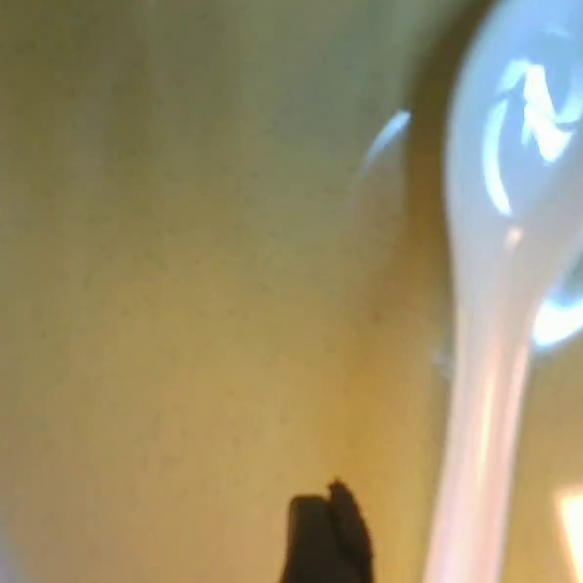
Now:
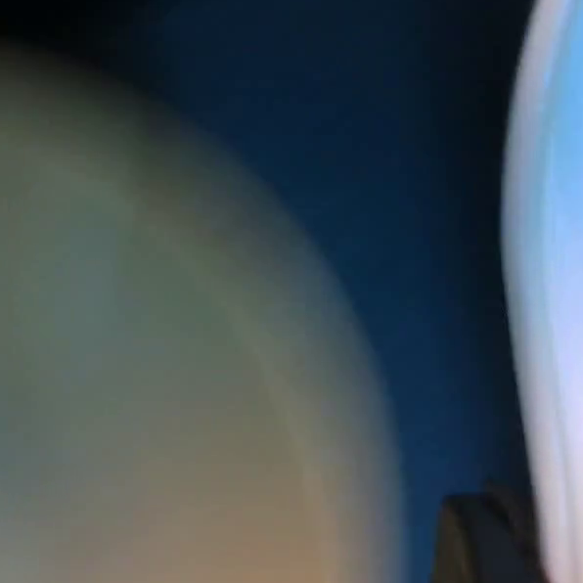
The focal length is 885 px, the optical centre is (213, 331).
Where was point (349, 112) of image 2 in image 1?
out of view
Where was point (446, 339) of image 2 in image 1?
out of view
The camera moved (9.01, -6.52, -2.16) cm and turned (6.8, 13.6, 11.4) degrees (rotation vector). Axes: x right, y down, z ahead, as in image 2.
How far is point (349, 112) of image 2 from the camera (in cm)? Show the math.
Same point in image 1: out of view, so can't triangulate
Depth by eye ≈ 26.0 cm
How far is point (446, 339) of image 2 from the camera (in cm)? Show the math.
Same point in image 1: out of view, so can't triangulate
Depth by eye ≈ 27.5 cm
